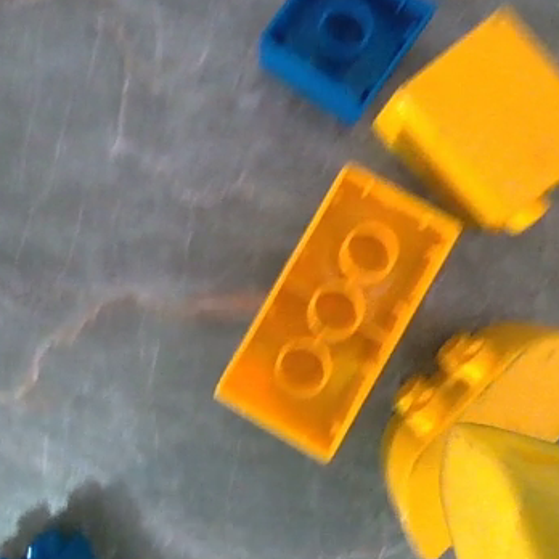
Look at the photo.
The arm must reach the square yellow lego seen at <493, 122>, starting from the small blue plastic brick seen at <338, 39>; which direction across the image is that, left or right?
Right.
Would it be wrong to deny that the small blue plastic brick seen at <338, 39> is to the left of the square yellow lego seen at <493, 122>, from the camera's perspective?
Yes.
